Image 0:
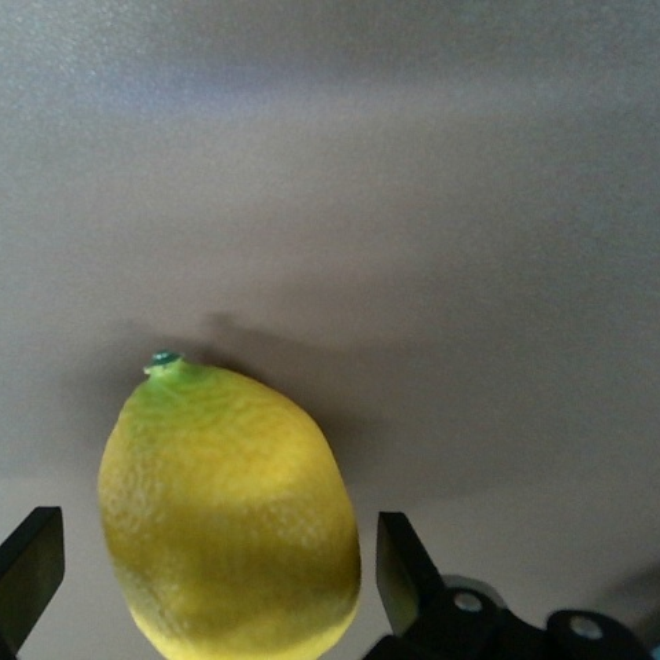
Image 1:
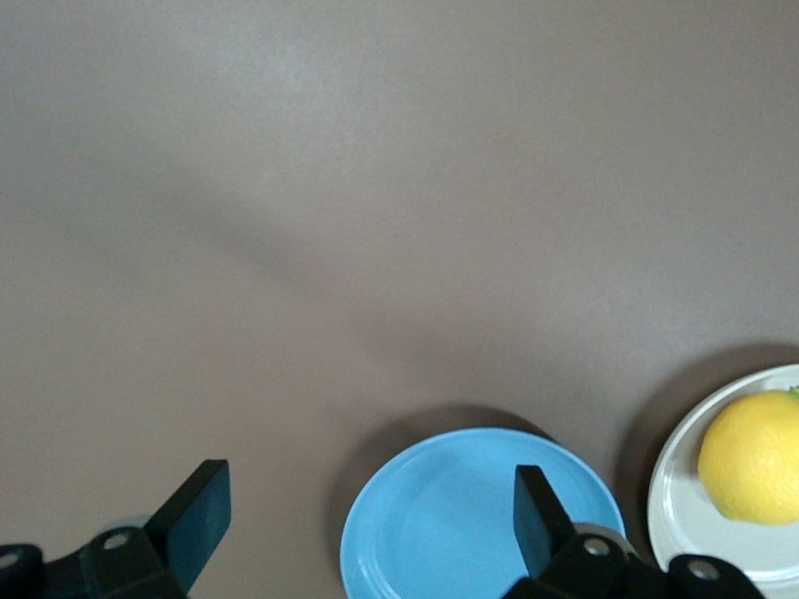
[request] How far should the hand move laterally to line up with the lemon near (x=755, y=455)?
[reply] 21.7 centimeters to the right
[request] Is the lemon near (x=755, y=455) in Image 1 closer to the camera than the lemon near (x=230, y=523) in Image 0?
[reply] no
